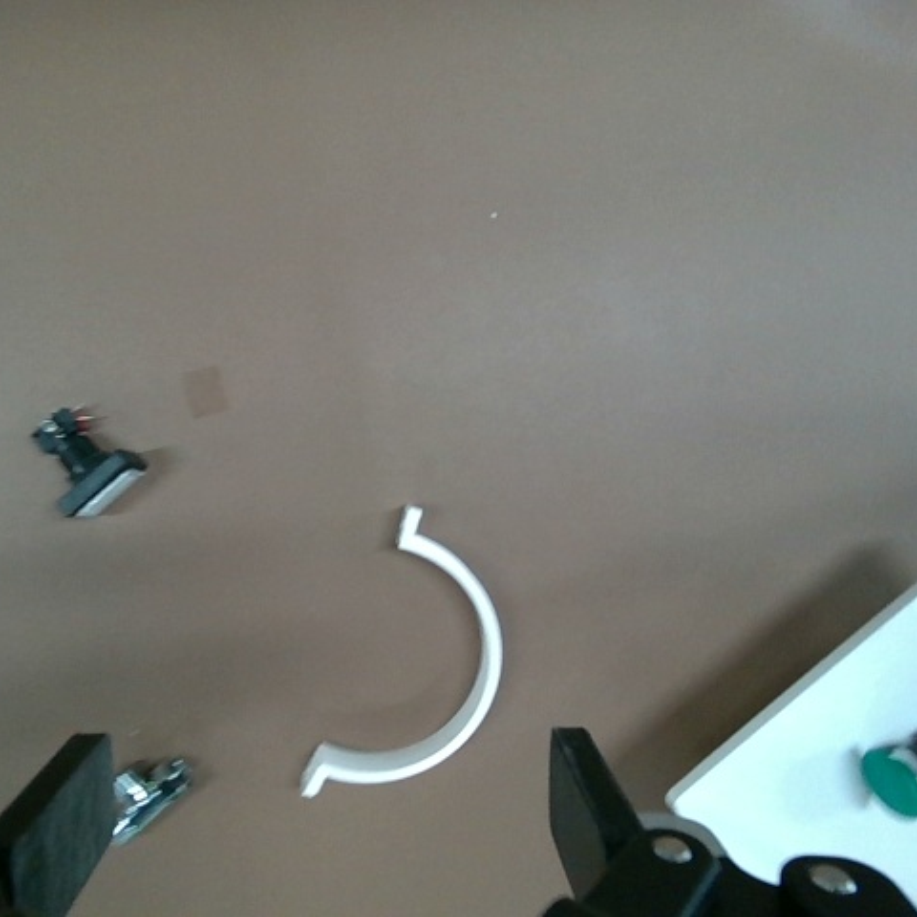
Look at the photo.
Question: Tell me the sideways distance I'd have to cover to line up with the white curved strip at (335, 763). Use a full sentence.
Answer: Seen from the wrist camera, the white curved strip at (335, 763) is offset from the fingertips by 2.0 cm left.

Question: wrist cam: the white curved strip at (335, 763) above or below the jaws' center line, how far
Use a full sentence.
Answer: From the hand camera's perspective, the white curved strip at (335, 763) is offset from the gripper centerline by 15.5 cm down.

Question: How far forward is the white curved strip at (335, 763), measured from the fingertips along where the gripper points? Use a full sentence.
Answer: Depth-wise, along the approach, the white curved strip at (335, 763) lies in front of the fingers by 29.7 cm.

